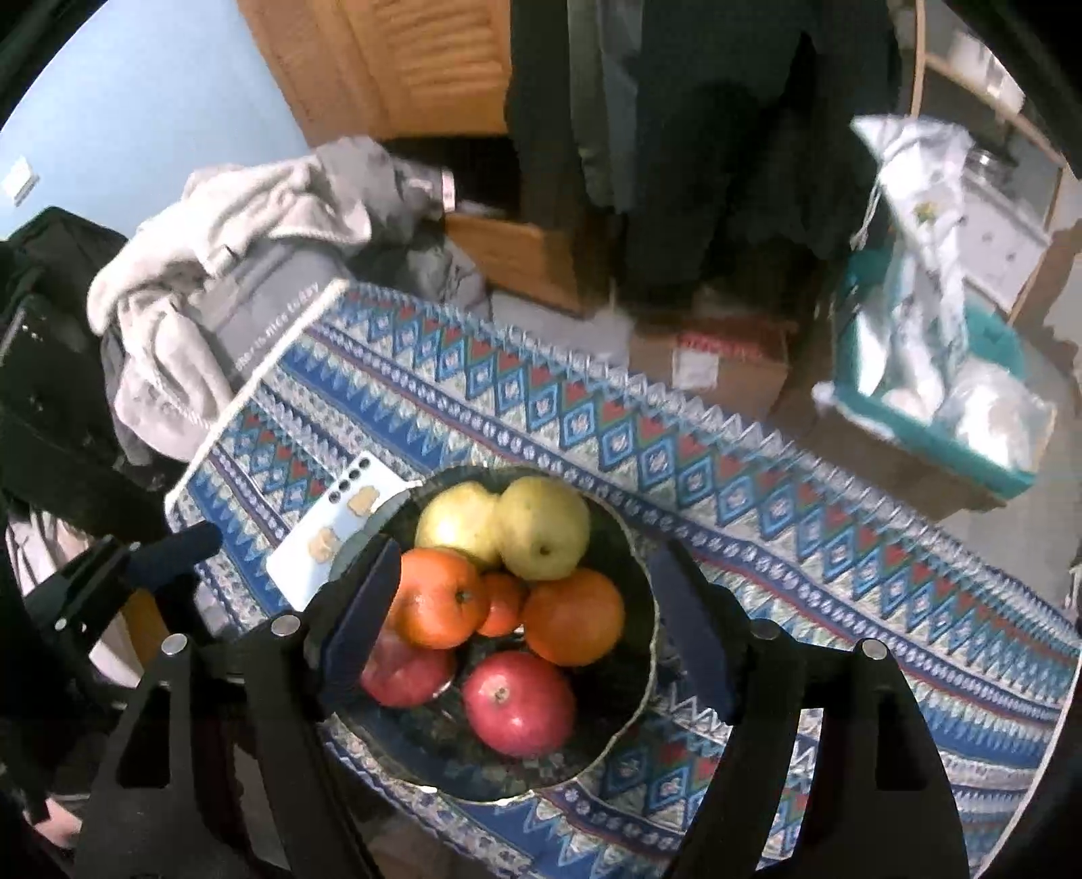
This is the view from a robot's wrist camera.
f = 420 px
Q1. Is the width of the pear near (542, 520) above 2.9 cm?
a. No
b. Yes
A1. b

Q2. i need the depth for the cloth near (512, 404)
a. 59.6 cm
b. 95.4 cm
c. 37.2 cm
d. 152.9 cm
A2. c

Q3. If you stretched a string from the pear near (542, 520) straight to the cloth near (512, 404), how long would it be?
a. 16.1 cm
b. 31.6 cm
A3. a

